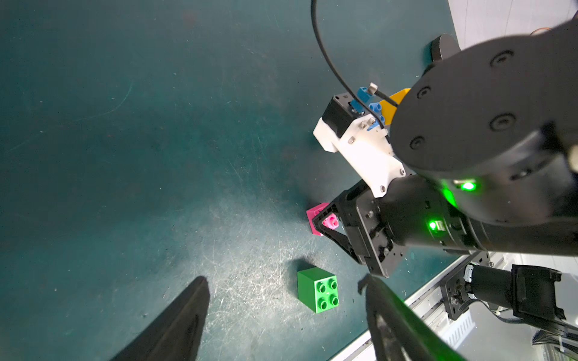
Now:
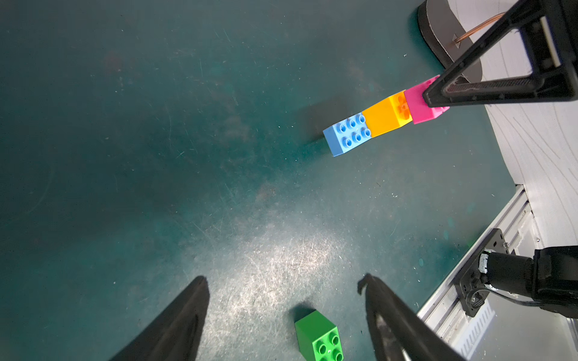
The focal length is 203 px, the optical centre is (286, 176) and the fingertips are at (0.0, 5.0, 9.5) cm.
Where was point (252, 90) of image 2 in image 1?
[290, 69]
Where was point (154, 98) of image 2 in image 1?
[215, 54]
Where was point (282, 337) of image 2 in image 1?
[285, 281]
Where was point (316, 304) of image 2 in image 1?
[317, 262]
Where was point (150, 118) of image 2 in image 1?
[209, 68]
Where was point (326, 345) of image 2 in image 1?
[325, 287]
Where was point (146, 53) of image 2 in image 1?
[214, 19]
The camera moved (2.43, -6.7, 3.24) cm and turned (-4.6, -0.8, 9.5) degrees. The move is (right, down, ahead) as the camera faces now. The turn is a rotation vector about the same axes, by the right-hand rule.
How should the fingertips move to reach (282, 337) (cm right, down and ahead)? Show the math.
Match in image 1: (285, 281)
Lens distortion: small
Corrected for the turn = (285, 281) rotated by (4.6, 0.8, -9.5) degrees = (303, 260)
Parallax in y = 260 - 337 = -77 px
Pixels from centre = 260 - 176 = 84 px
Depth = (focal length · move down - pixels from centre · move ahead) / parallax = (203 · (-6.7) - 84 · 3.24) / (-77) = (-1360.1 - 272.16) / (-77) = -1632.26 / (-77) = 21.2 cm
Right of the camera ≈ -0.4 cm
Down from the camera ≈ 15.9 cm
From the fingertips = (right, down, depth) - fingertips = (-0.4, 15.9, 21.2) - (0.0, 5.0, 9.5) = (-0.4, 10.9, 11.7) cm
Would the fingertips close on that exact spot? no
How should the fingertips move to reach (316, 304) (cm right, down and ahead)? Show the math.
Match in image 1: (317, 262)
Lens distortion: small
Corrected for the turn = (317, 262) rotated by (4.6, 0.8, -9.5) degrees = (331, 237)
Parallax in y = 237 - 304 = -67 px
Pixels from centre = 237 - 176 = 61 px
Depth = (focal length · move down - pixels from centre · move ahead) / parallax = (203 · (-6.7) - 61 · 3.24) / (-67) = (-1360.1 - 197.64) / (-67) = -1557.74 / (-67) = 23.2 cm
Right of the camera ≈ 3.5 cm
Down from the camera ≈ 13.8 cm
From the fingertips = (right, down, depth) - fingertips = (3.5, 13.8, 23.2) - (0.0, 5.0, 9.5) = (3.5, 8.8, 13.7) cm
Would the fingertips close on that exact spot? no
